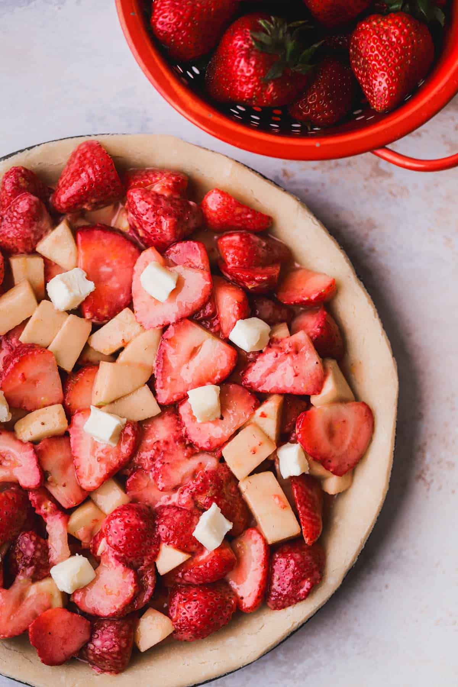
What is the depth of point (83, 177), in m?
0.723
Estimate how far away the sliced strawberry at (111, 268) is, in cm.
73.4
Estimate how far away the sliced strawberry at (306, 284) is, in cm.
73.2
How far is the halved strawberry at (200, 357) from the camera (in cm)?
73.0
